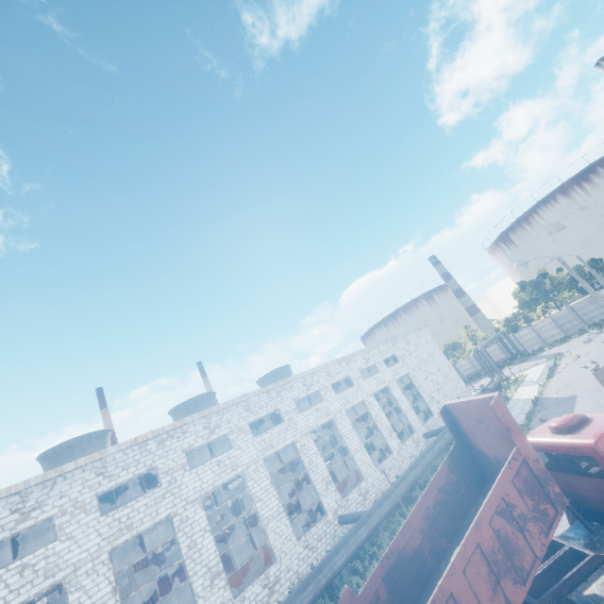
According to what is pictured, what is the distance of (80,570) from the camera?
1330cm

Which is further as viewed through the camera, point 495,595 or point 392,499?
point 392,499

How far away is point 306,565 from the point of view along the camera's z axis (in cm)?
1814

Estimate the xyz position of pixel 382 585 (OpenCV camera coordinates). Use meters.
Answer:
(2.33, 8.18, 8.71)

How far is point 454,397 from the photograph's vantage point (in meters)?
37.2

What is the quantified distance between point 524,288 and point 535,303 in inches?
114

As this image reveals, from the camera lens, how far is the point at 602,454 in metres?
7.61

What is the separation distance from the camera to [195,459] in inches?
1363

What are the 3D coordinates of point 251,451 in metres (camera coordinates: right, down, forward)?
(-3.38, 10.01, 20.22)

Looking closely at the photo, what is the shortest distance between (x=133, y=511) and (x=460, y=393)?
36.9 m

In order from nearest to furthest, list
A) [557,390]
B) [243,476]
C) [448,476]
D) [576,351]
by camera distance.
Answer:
[448,476] < [243,476] < [557,390] < [576,351]

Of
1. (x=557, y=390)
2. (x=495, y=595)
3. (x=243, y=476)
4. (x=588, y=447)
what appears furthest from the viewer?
(x=557, y=390)

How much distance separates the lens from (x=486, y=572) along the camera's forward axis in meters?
6.52

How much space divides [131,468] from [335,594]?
12076 millimetres

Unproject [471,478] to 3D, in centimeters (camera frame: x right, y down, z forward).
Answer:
(553, 575, 986)

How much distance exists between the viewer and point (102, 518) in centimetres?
1459

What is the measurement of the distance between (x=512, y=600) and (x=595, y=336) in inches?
1664

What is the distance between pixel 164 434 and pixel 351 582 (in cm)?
1261

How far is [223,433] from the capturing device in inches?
783

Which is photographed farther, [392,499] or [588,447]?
[392,499]

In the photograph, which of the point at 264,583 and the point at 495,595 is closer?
the point at 495,595

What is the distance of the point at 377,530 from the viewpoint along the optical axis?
1856 cm

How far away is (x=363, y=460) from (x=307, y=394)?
275 inches
